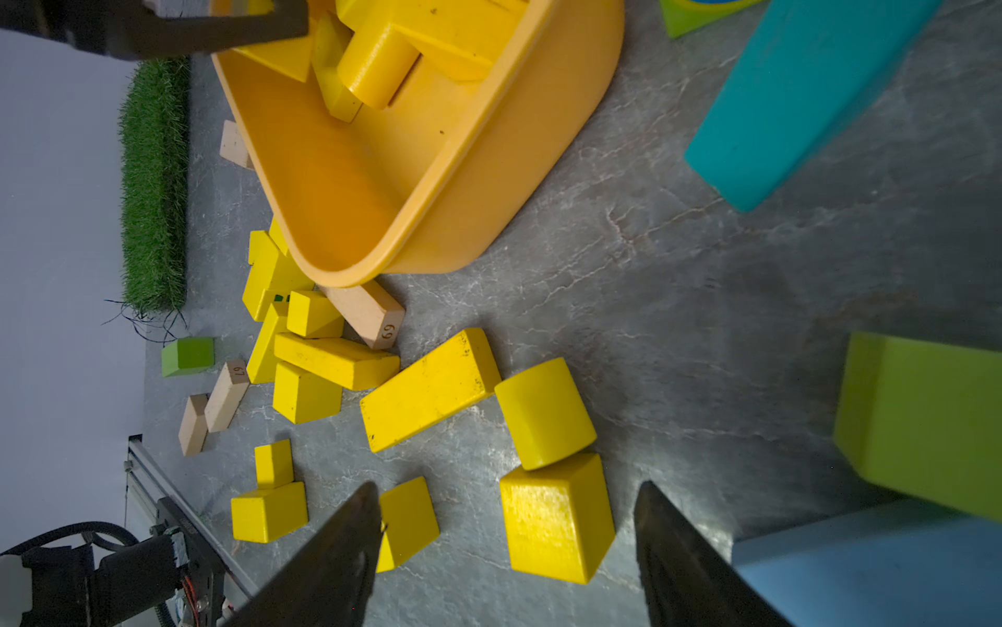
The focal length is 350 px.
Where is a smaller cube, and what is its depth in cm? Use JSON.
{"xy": [269, 512], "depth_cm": 24.3}
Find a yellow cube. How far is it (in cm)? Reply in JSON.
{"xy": [551, 427], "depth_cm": 12.3}
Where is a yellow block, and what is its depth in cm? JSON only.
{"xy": [454, 377], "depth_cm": 16.3}
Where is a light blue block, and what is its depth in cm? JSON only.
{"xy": [819, 61], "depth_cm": 8.4}
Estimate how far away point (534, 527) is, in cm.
12.1
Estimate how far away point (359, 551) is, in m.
0.086
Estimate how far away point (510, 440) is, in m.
0.163
